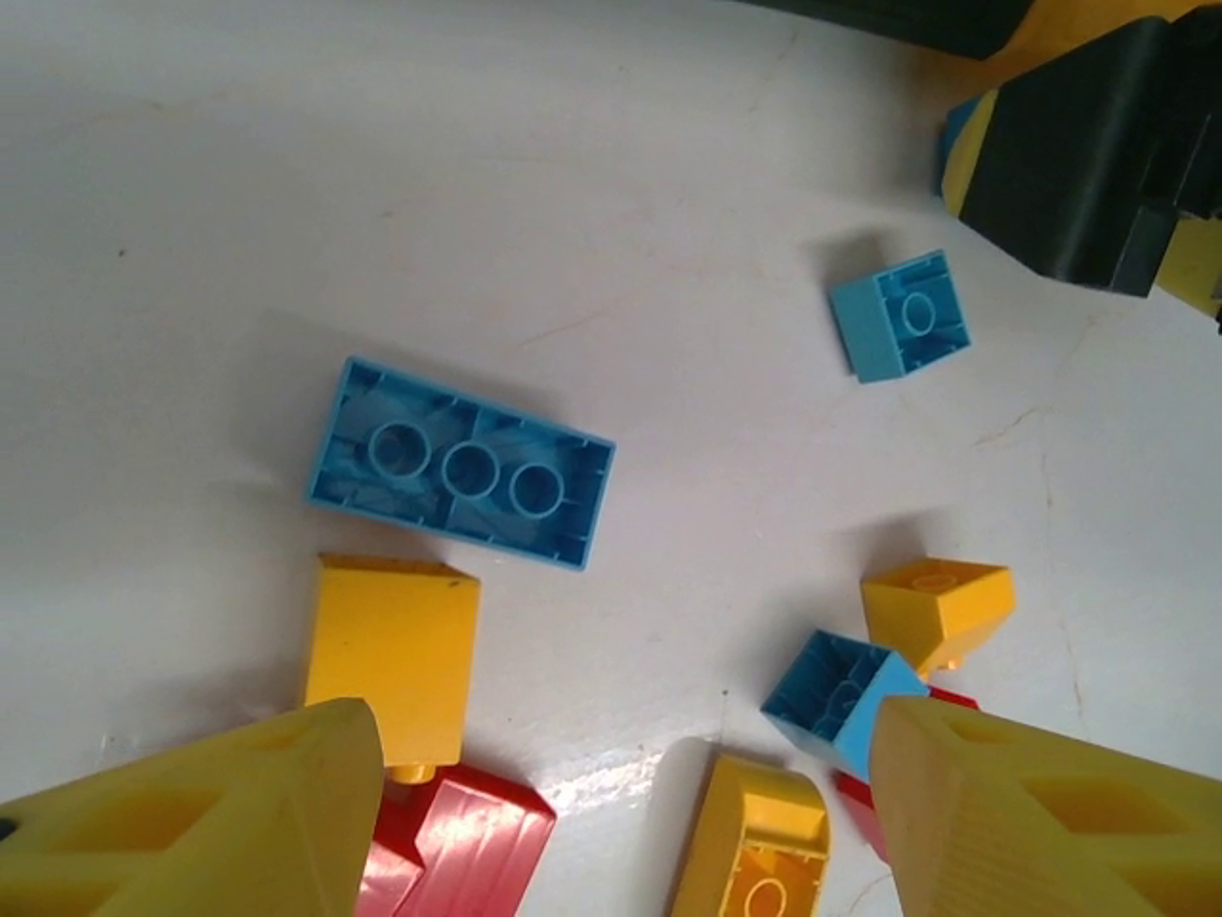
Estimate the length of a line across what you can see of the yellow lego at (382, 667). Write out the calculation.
True size ~ 3.1 cm
Edge pixels: (309, 659), (468, 678)
Size in the image = sqrt((468 - 309)**2 + (678 - 659)**2) = 160 px
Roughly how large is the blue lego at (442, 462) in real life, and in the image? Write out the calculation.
True size ~ 6.3 cm
Edge pixels: (328, 428), (598, 509)
Size in the image = sqrt((598 - 328)**2 + (509 - 428)**2) = 282 px
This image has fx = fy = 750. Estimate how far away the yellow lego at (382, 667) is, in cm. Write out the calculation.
Depth = focal length * true size / size in the image = 750 * 3.1 / 160 = 14.5 cm
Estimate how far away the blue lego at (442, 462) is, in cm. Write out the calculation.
Depth = focal length * true size / size in the image = 750 * 6.3 / 282 = 16.8 cm
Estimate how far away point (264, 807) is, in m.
0.067
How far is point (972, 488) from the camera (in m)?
0.264
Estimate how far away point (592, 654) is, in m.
0.201
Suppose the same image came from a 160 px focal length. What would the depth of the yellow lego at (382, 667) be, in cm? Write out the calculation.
Depth = focal length * true size / size in the image = 160 * 3.1 / 160 = 3.1 cm
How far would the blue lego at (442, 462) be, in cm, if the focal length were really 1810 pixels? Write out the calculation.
Depth = focal length * true size / size in the image = 1810 * 6.3 / 282 = 40.4 cm
